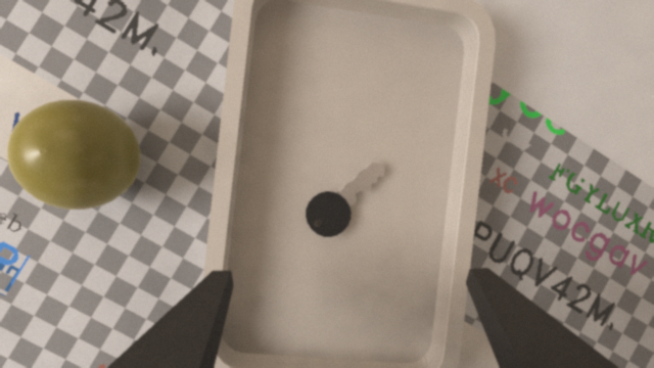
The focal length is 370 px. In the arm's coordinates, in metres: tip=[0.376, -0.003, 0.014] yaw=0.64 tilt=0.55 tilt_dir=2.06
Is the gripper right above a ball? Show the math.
Ball: pixel (74, 154)
Spot straight below the gripper: (337, 254)
Gap right in the image ~ -0.095 m
Gap up in the image ~ 0.045 m
Image right, in the arm's axes = (cos(yaw), sin(yaw)) = (cos(0.64), sin(0.64)) = (0.802, 0.597)
Image up, in the arm's axes = (-sin(yaw), cos(yaw)) = (-0.597, 0.802)
Move = gap right * image right + gap up * image up = -0.095 * (0.802, 0.597) + 0.045 * (-0.597, 0.802) = (-0.103, -0.021) m
Goal = tip + move = (0.376, -0.003) + (-0.103, -0.021) = (0.273, -0.024) m
Distance to move = sqrt((-0.103)**2 + (-0.021)**2) = 0.105 m
Lined up (within 0.02 m)? 0.105 >= 0.02, so no
